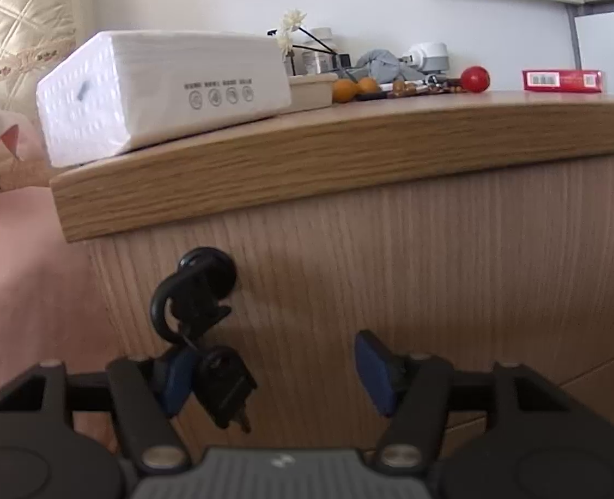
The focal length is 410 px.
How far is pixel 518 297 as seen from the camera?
168 mm

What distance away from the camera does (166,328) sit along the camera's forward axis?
0.116m

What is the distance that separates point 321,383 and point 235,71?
16.8 cm

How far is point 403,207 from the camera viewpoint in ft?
0.478

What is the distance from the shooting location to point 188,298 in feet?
0.404

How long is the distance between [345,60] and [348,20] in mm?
108

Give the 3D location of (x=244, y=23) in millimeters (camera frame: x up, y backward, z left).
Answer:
(316, -497, 84)

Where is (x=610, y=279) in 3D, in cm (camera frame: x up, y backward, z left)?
(-1.7, -17.6, -16.8)

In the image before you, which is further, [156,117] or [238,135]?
[156,117]

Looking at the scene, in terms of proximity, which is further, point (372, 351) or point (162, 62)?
point (162, 62)

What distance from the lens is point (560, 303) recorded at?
0.175m

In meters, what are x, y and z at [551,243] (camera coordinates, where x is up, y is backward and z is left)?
(0.002, -0.161, -0.113)

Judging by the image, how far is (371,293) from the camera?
0.511 ft

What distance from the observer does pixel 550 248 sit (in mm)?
162

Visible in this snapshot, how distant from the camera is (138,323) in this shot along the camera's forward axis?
0.147 m

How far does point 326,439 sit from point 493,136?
0.153m

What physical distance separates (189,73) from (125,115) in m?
0.045

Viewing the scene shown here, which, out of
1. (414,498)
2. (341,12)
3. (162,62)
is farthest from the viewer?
(341,12)

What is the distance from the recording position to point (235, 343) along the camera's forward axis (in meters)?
0.156

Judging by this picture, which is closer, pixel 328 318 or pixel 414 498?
pixel 414 498

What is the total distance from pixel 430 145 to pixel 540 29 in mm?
667

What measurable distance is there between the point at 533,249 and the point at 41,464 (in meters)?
0.186

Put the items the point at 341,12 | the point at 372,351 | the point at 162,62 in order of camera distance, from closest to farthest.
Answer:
the point at 372,351 < the point at 162,62 < the point at 341,12
